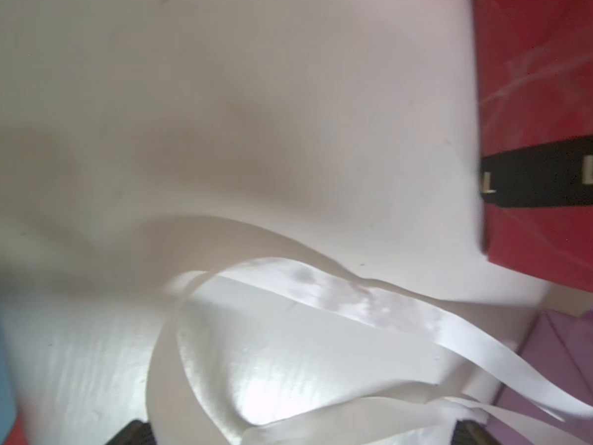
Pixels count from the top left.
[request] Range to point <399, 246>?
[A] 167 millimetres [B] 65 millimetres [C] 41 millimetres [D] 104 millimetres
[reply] [A]
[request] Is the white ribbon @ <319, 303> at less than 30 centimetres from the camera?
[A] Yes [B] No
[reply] [A]
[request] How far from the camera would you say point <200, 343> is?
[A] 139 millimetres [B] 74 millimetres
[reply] [A]
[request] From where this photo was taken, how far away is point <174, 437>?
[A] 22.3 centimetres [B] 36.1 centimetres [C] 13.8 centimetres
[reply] [C]
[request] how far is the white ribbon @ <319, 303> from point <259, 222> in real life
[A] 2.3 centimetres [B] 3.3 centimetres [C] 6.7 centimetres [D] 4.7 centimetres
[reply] [D]
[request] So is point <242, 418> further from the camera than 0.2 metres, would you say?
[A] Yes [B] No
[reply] [B]
